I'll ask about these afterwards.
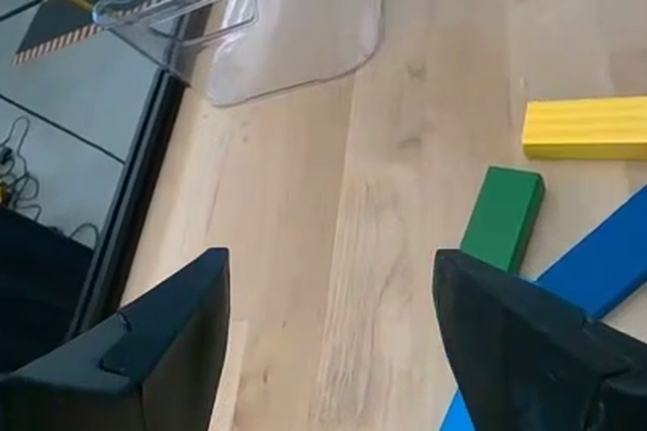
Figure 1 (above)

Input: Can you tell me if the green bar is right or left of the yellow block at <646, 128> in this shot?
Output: Left.
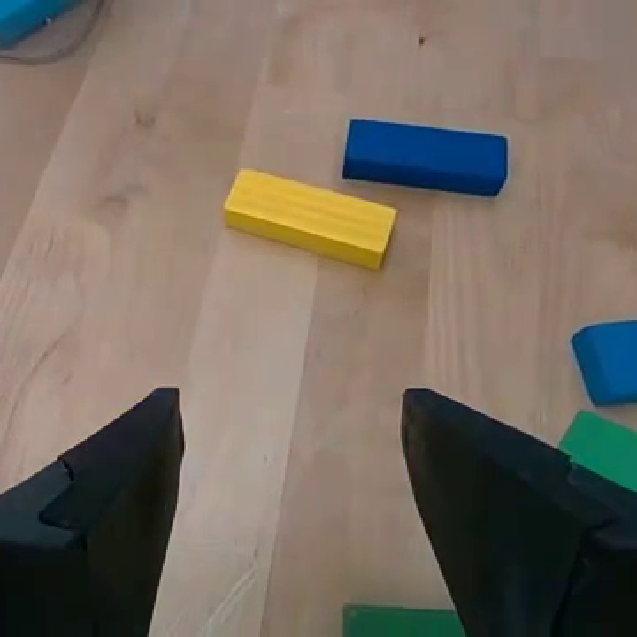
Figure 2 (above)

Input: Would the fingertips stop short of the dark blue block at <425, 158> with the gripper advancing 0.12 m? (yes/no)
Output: Yes.
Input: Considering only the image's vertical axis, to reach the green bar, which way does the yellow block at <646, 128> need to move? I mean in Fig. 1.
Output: Down.
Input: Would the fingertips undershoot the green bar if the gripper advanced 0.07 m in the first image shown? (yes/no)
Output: Yes.
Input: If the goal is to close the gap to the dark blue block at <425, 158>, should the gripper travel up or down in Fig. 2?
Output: Up.
